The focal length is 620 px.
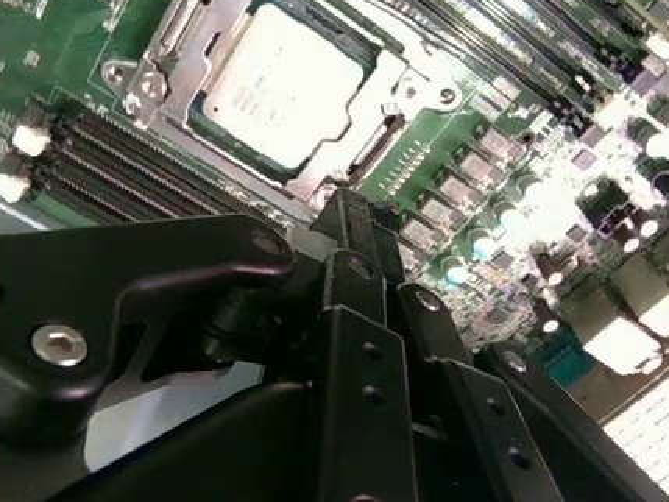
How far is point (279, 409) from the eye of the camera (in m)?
0.083

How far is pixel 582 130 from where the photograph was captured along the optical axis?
193 mm

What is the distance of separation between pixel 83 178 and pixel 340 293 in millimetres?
146

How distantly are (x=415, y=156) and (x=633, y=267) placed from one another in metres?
0.093

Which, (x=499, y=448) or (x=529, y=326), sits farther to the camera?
(x=529, y=326)

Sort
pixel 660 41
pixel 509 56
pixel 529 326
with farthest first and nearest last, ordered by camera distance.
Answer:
pixel 529 326, pixel 509 56, pixel 660 41

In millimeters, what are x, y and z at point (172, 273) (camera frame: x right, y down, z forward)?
(-24, 3, 91)

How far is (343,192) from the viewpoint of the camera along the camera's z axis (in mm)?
156

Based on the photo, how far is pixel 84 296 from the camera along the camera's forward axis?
78 millimetres

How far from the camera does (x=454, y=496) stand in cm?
8.2

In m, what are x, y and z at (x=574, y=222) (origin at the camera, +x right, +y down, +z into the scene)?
(0.088, -0.010, 0.229)

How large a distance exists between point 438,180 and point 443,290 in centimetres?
4.9

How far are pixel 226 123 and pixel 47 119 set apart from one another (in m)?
0.057

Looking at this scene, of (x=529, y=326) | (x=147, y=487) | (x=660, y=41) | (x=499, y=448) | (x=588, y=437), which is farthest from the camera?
(x=529, y=326)

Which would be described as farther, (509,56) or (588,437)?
(509,56)

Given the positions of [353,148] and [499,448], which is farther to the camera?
[353,148]

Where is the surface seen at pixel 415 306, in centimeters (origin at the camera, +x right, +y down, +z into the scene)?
(1.6, 1.1, 12.2)

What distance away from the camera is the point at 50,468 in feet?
0.219

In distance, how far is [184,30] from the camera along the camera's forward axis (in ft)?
0.622

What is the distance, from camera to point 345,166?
0.694 ft

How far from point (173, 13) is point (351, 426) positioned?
155mm

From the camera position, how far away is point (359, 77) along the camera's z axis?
0.642ft

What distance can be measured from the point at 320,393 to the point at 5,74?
180mm
